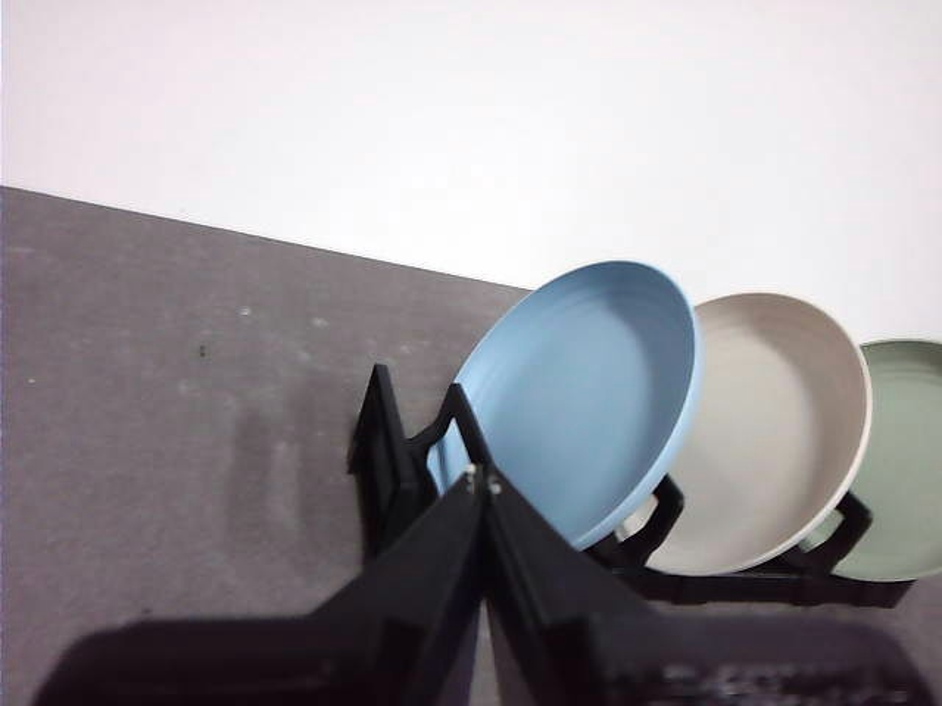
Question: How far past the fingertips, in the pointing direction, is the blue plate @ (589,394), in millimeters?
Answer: 257 mm

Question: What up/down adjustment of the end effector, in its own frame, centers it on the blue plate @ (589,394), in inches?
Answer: 3.7 in down

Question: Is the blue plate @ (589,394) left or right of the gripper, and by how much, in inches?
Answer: 2.6 in to the right

